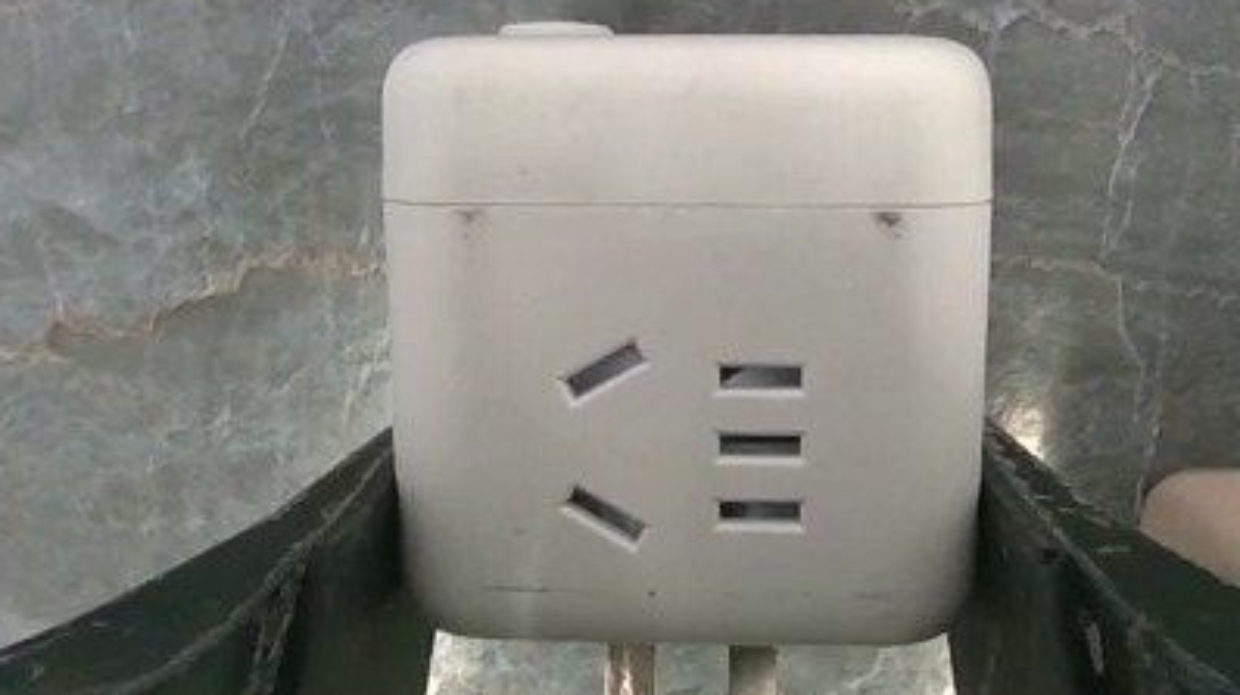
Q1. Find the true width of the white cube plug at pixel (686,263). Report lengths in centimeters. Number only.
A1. 5.2

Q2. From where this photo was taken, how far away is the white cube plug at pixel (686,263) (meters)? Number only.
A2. 0.104

